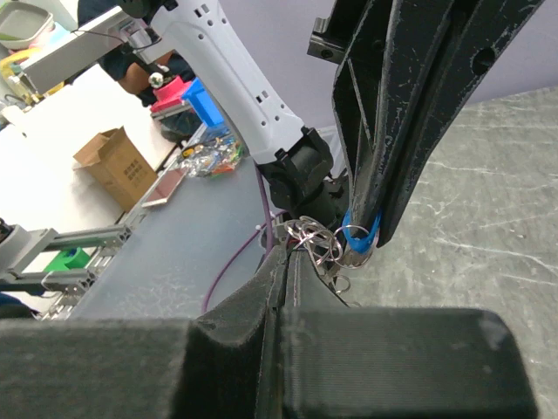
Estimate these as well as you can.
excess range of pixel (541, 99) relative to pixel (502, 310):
197 millimetres
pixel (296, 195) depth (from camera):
478 millimetres
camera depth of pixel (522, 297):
346 millimetres
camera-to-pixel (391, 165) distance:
143 millimetres
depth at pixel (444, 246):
433 millimetres
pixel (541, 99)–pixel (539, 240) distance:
288 millimetres
